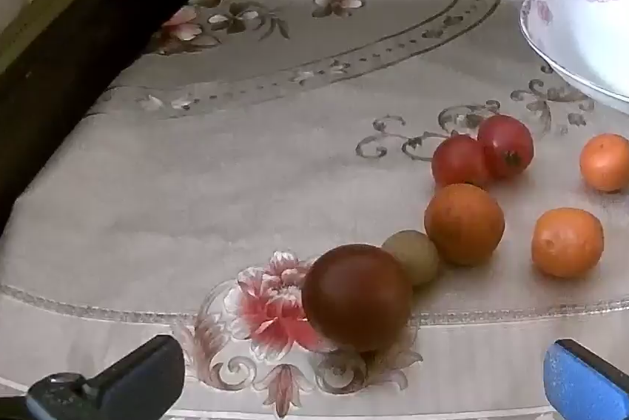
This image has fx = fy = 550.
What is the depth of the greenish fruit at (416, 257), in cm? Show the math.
Physical size: about 2.4 cm
Opposite edges: (396, 233), (434, 278)
Size in the image = sqrt((434 - 396)^2 + (278 - 233)^2) = 59 px
Distance from the camera = focal length * physical size / size in the image = 550 * 2.4 / 59 = 22.4 cm
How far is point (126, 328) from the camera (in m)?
0.21
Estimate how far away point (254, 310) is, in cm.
22.0
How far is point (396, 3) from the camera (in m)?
0.39
